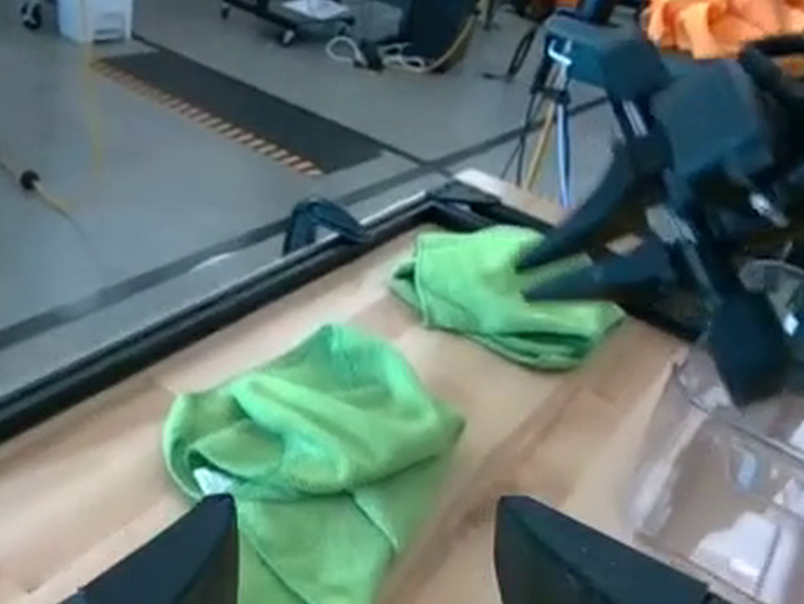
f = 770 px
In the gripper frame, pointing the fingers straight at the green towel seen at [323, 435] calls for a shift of 2 millimeters to the right and 118 millimeters down.
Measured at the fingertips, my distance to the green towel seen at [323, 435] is 334 millimeters.
